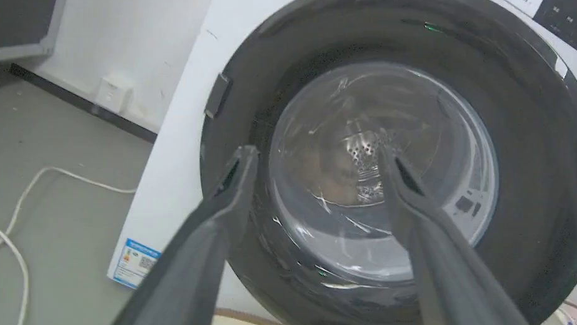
camera-nearest of the spot at pixel <392, 136> and the spot at pixel <55, 143> - The spot at pixel <392, 136>.
distance camera to the spot at pixel <22, 236> - 0.661 meters.
camera-to-spot at pixel <75, 248> distance - 0.691 meters.
depth at the spot at pixel <508, 138> - 0.386 meters.
line length the spot at pixel <55, 143> to the spot at pixel <551, 61> - 1.146 meters.
farther from viewpoint the spot at pixel <551, 61> vs the spot at pixel <441, 118> - The spot at pixel <441, 118>.
distance between the spot at pixel <392, 136> and the spot at pixel <75, 248> - 0.683 meters.
straight-line distance the spot at pixel <22, 236> to the spot at pixel <508, 138> - 0.897 meters.
